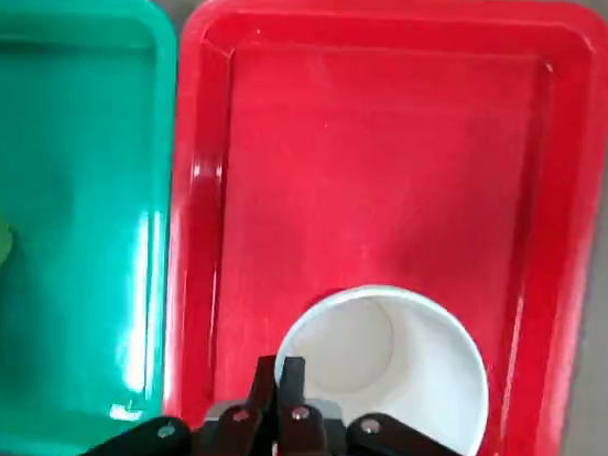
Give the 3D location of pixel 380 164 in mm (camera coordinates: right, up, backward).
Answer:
(52, 43, -289)

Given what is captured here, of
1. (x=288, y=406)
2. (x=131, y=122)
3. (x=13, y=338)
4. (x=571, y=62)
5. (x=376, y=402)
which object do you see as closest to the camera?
(x=288, y=406)

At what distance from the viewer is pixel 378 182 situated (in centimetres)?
29.1

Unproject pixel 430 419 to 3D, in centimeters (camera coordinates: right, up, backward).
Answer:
(4.9, -7.5, -16.6)

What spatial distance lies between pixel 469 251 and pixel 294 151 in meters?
0.14

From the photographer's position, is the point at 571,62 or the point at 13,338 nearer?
the point at 571,62

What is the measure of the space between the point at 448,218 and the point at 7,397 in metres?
0.37

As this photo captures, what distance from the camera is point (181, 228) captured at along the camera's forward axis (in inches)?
11.06

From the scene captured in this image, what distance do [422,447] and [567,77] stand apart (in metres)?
0.26

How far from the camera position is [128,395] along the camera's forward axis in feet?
1.09

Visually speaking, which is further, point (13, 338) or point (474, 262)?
point (13, 338)

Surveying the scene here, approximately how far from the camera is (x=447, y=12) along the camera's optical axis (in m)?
0.24

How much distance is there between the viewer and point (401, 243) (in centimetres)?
29.3

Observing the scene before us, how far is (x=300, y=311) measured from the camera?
307 millimetres

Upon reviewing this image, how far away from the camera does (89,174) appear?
316mm

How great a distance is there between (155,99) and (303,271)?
0.15 metres

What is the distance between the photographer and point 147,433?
101 millimetres

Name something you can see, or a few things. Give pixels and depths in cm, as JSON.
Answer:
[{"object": "red tray", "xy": [394, 158], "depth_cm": 28.8}]
